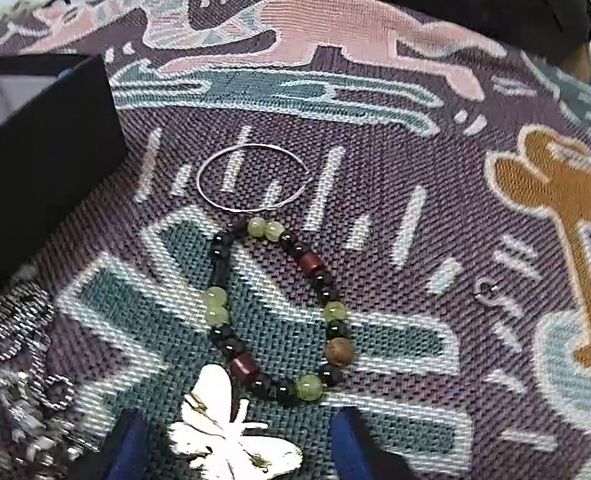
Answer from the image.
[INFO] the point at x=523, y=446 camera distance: 12 centimeters
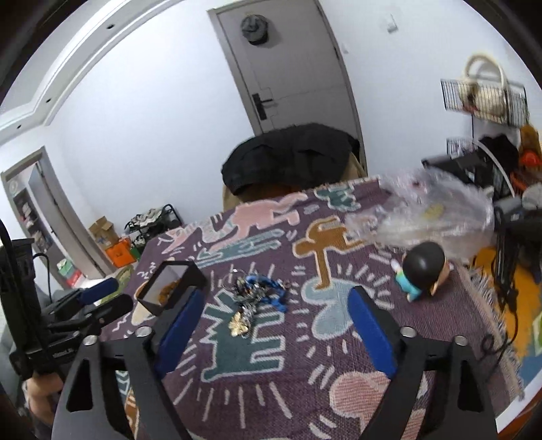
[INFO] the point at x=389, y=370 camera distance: 6 centimeters
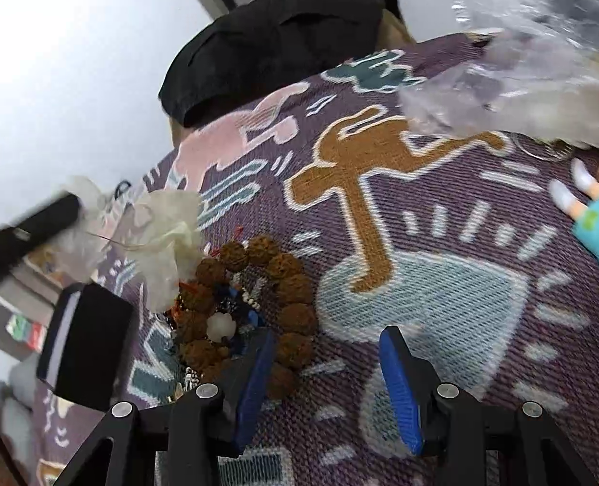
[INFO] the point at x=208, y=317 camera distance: 17 centimeters
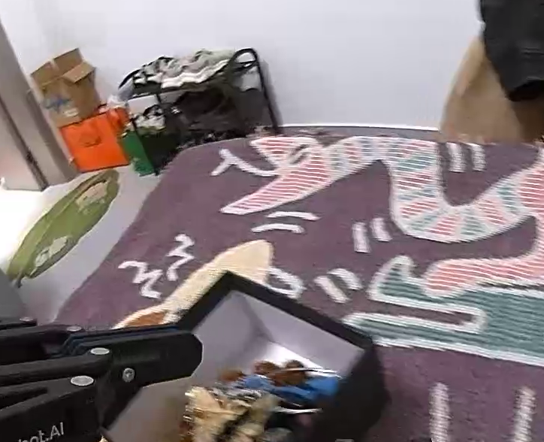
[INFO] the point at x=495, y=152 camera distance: 34 centimeters
